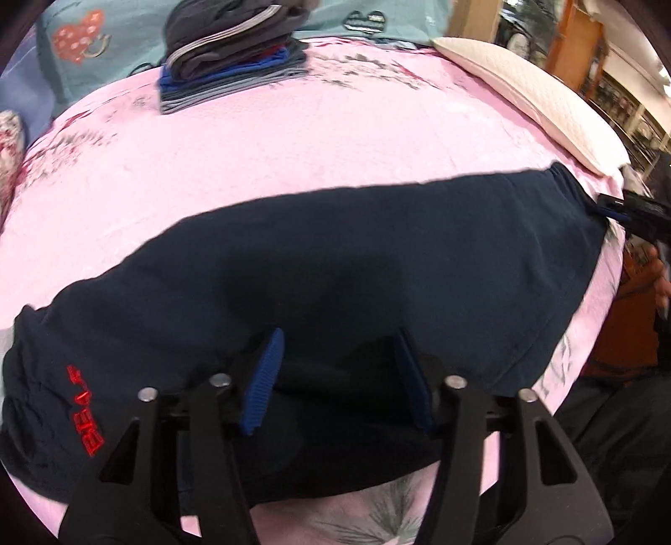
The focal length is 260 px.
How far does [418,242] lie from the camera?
138 mm

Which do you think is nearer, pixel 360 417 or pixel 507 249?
pixel 360 417

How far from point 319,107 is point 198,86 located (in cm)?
19.0

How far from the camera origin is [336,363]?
109mm

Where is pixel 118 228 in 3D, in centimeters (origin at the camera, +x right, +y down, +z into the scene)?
(-19.2, -3.4, 16.7)

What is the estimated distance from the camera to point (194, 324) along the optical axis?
110 mm

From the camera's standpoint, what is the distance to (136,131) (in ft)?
0.803

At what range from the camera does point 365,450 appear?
3.59 inches

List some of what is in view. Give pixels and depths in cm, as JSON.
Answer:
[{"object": "cream pillow", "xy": [524, 97], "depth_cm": 42.1}, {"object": "navy pants", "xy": [336, 268], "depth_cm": 12.6}]

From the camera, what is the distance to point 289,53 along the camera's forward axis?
1.006 feet

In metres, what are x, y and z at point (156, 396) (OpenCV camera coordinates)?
(-0.057, 0.042, 0.060)

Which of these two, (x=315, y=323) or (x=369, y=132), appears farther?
(x=369, y=132)

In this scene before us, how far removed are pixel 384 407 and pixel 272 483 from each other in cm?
6.2

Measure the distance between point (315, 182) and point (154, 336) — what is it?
0.165 meters

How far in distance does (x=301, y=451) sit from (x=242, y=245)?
103mm

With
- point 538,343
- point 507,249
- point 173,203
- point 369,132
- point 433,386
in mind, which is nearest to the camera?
point 433,386

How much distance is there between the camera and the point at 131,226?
6.66 inches

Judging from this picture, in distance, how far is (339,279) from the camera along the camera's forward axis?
124 mm
